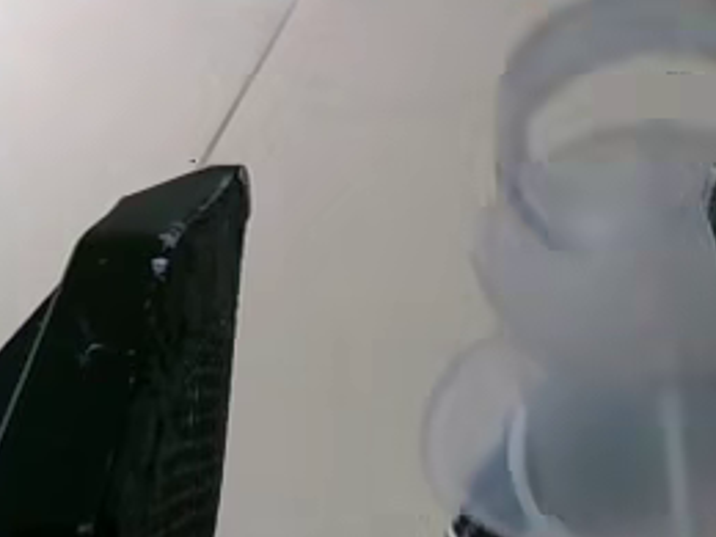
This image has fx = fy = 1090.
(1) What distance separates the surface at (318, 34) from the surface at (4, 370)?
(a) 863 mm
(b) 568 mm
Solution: (b) 568 mm
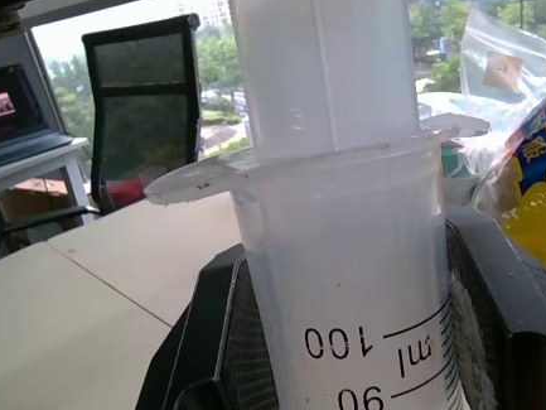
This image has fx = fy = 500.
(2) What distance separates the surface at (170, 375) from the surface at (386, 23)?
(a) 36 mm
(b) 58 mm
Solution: (b) 58 mm
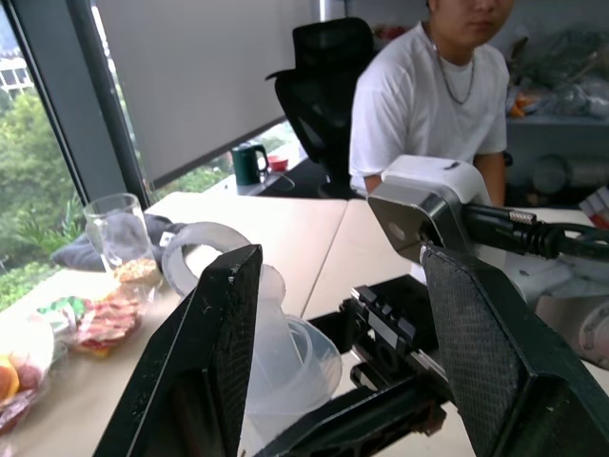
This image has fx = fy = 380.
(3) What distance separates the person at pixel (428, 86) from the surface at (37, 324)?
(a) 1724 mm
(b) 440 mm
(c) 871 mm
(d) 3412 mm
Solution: (c) 871 mm
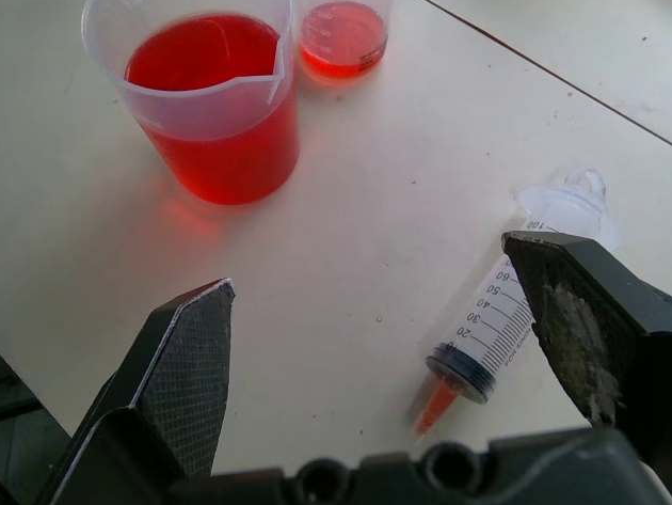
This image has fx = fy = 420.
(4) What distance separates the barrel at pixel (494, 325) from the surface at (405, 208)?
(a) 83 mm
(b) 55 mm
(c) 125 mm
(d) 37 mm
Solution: (a) 83 mm
